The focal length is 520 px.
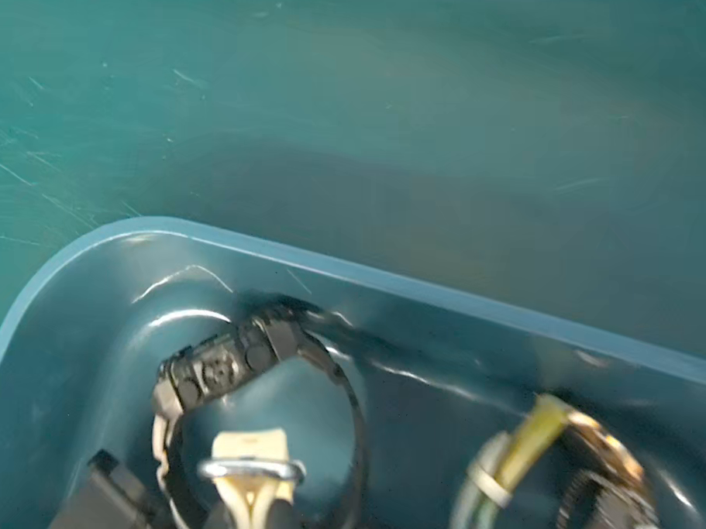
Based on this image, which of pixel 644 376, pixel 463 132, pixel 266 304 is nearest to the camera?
pixel 644 376

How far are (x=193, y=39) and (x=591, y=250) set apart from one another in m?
0.20

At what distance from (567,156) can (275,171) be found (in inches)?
4.81

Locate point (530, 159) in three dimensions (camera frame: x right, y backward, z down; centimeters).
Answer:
(7.1, -24.2, -4.2)

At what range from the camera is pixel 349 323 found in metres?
0.19

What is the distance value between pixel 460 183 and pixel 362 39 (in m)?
0.08

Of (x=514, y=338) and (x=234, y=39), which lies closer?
(x=514, y=338)

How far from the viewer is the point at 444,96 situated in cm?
25.0

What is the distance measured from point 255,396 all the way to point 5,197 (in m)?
0.16

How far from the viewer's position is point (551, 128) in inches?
9.69

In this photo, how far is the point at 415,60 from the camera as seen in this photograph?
0.838 ft

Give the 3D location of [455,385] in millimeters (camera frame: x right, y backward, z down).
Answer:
(34, -203, 40)

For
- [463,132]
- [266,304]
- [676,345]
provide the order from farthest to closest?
1. [463,132]
2. [676,345]
3. [266,304]

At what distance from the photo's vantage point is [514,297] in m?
0.22

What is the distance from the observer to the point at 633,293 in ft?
0.74

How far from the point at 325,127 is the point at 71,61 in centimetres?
14.5

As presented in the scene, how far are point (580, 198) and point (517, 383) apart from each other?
0.277 feet

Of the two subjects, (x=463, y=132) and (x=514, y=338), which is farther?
(x=463, y=132)

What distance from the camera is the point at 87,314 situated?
0.537ft

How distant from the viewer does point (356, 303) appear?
0.568ft

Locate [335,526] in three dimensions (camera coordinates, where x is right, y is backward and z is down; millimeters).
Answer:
(-8, -178, 81)

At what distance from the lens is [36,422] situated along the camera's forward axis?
0.507 ft

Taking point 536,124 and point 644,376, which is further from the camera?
point 536,124
